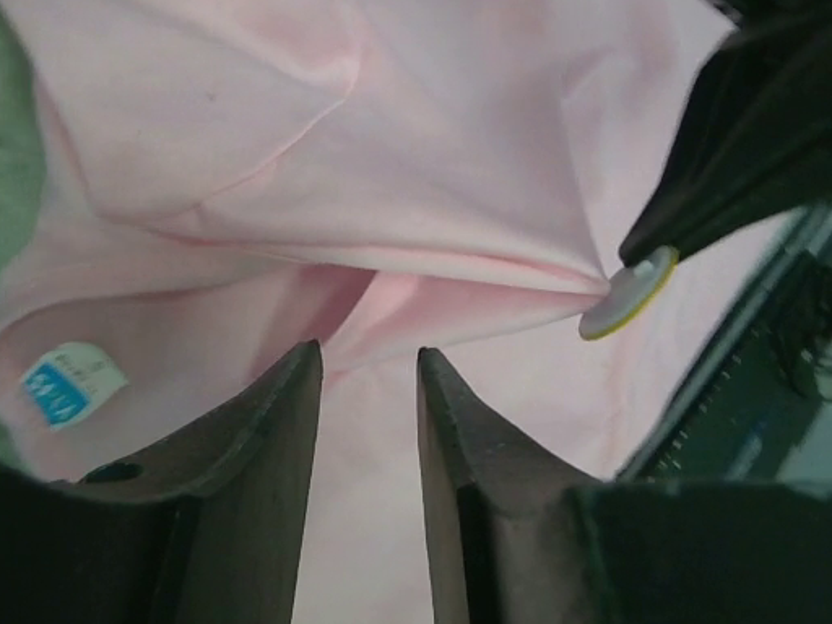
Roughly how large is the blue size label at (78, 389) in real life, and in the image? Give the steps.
Actual size ≈ 2.5 cm
Edge pixels: (50, 352), (94, 410)
Size in the image = sqrt((94 - 50)^2 + (410 - 352)^2) = 73 px
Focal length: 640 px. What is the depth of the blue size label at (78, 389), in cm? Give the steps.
Depth = focal length * actual size / size in the image = 640 * 2.5 / 73 = 21.9 cm
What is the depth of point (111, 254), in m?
0.22
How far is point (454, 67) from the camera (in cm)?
32.4
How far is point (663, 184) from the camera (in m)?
0.23
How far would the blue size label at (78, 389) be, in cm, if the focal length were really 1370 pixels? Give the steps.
Depth = focal length * actual size / size in the image = 1370 * 2.5 / 73 = 46.9 cm
